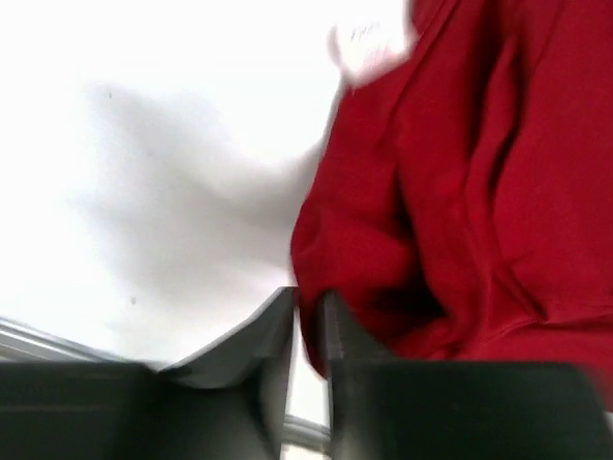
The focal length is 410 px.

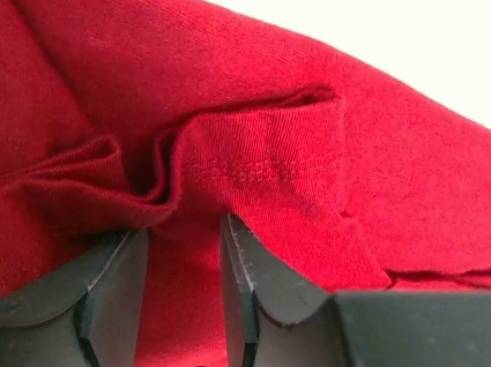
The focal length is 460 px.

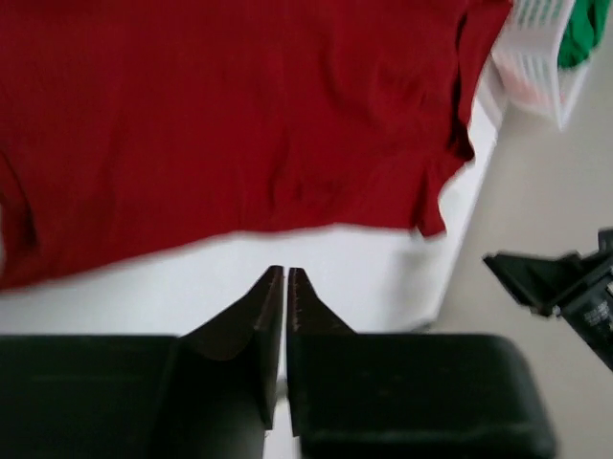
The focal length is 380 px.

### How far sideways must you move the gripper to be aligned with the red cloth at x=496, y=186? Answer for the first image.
right: 3.4 inches

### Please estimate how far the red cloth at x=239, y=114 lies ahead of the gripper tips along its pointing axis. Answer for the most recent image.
approx. 5.3 inches

